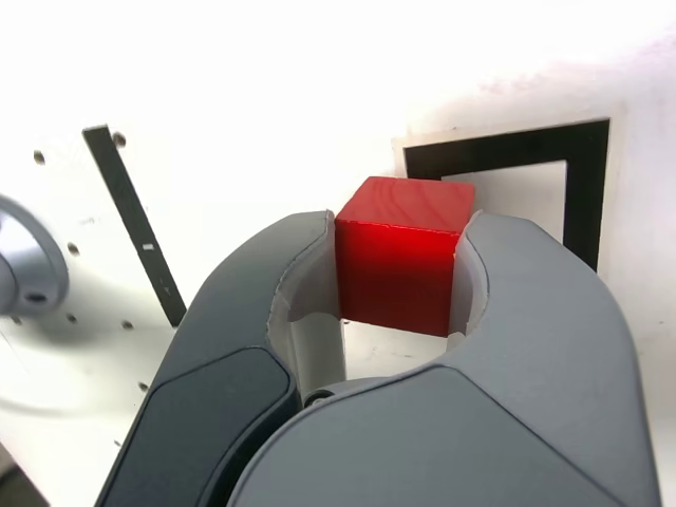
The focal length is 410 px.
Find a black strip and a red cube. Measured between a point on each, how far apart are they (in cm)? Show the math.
Black strip: pixel (97, 137), depth ≈ 25.1 cm
Red cube: pixel (399, 227), depth ≈ 11.5 cm
Difference across the image ≈ 17.6 cm
Depth difference = 25.1 - 11.5 = 13.6 cm
Distance = √(difference across the image² + depth difference²) = √(17.6² + 13.6²) = 22.2 cm
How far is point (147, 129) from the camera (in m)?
0.242
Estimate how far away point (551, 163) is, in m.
0.207
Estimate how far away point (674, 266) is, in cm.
21.9
